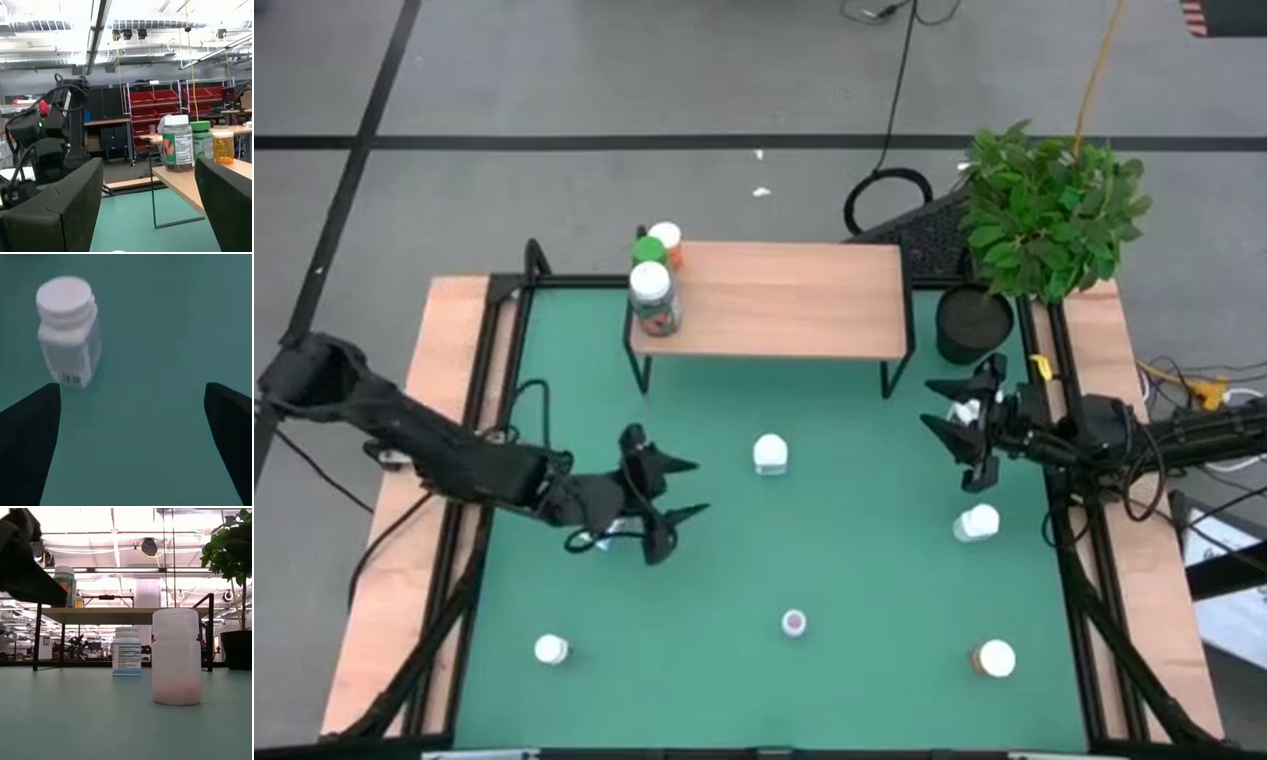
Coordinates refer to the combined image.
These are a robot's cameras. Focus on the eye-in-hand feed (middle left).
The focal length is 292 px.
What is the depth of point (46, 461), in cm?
8.9
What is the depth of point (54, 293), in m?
0.204
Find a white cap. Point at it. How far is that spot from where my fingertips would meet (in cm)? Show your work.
Where the fingertips would meet: at (133, 397), depth ≈ 11.0 cm
White cap: at (64, 296), depth ≈ 20.1 cm
Forward = object depth - fingertip depth = 20.1 - 11.0 = 9.1 cm
Right of the fingertips ≈ -3.9 cm
Down from the fingertips ≈ -5.4 cm
Total distance = sqrt(forward^2 + right^2 + down^2) = sqrt(9.1^2 + (-3.9)^2 + (-5.4)^2) = 11.3 cm
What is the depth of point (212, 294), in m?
0.324
